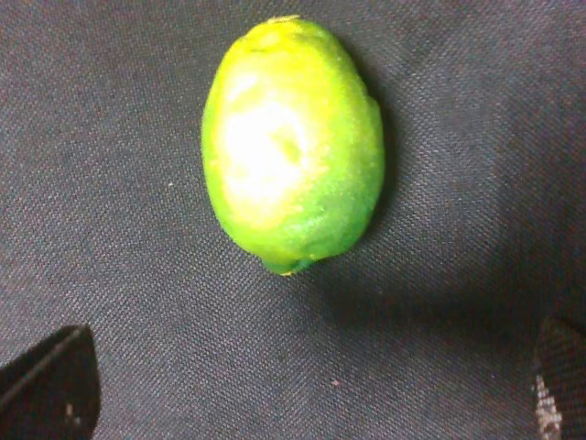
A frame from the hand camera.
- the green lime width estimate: 6 cm
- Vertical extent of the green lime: 6 cm
